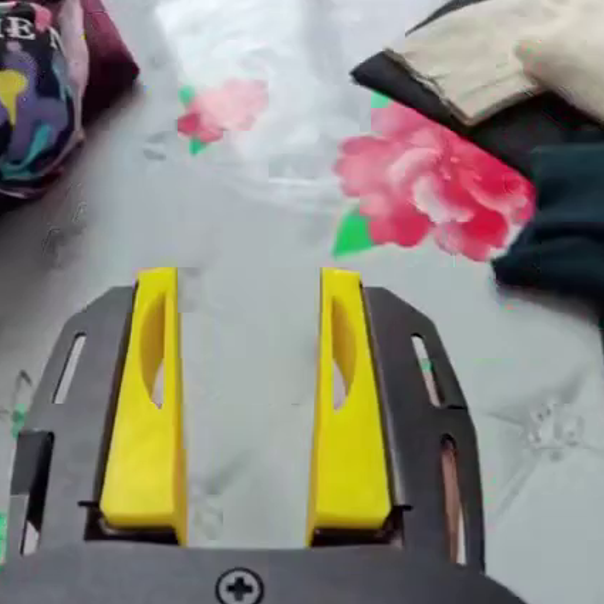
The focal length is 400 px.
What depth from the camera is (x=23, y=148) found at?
239mm

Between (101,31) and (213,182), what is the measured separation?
254 millimetres

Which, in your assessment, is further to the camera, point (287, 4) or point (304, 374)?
point (287, 4)

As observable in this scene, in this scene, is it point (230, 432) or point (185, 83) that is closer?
point (230, 432)

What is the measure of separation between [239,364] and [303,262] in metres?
0.078

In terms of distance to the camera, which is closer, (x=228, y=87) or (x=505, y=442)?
(x=505, y=442)

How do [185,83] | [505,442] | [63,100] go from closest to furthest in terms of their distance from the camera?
[505,442] < [63,100] < [185,83]

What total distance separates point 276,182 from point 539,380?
0.219 meters

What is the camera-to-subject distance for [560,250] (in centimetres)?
21.9

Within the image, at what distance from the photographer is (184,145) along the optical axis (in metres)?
0.319

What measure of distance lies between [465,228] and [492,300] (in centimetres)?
5.1

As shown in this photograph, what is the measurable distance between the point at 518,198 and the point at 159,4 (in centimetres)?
51.6

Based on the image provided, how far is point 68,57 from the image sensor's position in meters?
0.291

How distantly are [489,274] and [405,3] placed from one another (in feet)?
1.015

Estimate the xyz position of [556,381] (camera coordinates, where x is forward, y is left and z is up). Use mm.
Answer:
(208, -149, -46)

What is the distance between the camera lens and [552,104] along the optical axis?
0.266 metres

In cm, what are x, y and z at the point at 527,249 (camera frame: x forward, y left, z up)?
(22.9, -14.1, 3.0)

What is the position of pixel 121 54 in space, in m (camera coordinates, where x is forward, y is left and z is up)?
(0.341, 0.182, 0.263)

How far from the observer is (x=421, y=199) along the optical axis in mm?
262

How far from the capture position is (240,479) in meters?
0.219

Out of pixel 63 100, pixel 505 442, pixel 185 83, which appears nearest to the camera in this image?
pixel 505 442

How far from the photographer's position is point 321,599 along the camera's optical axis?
45 mm

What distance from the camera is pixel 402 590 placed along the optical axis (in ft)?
0.154
